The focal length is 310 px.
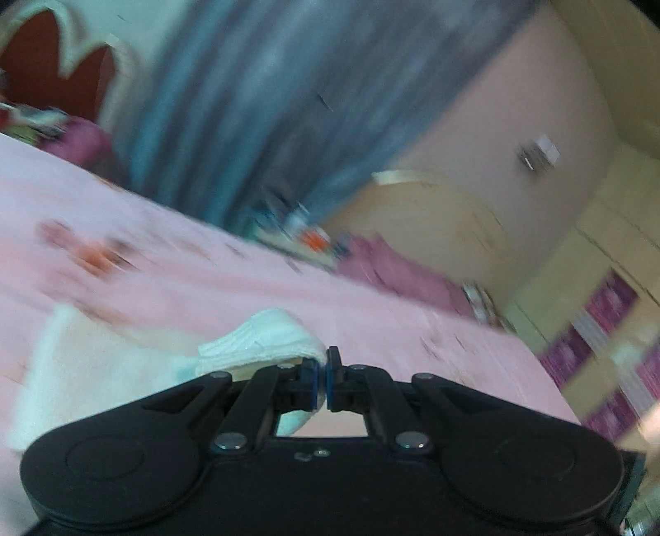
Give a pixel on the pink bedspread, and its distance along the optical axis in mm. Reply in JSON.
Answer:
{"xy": [206, 268], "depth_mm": 374}

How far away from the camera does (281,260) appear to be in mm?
497

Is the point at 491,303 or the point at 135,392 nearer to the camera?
the point at 135,392

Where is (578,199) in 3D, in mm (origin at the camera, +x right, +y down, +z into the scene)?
(2386, -747, 2046)

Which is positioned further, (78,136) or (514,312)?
(514,312)

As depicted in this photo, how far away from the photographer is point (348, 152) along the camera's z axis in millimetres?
1463

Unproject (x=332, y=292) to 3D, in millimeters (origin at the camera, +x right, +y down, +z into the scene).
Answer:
(15, 20, 505)

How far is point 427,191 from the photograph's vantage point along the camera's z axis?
5.587ft

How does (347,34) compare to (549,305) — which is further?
(549,305)

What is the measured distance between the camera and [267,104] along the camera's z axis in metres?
1.228

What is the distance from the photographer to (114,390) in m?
0.194

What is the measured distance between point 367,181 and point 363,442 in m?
1.588

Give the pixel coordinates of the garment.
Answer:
(267, 339)

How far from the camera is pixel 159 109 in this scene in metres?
1.098

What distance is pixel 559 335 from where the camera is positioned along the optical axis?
83.61 inches

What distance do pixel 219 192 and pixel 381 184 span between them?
86.2cm

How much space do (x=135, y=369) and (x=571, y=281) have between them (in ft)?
10.177

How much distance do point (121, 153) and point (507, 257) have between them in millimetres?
2720

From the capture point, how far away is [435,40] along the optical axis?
114.5 centimetres
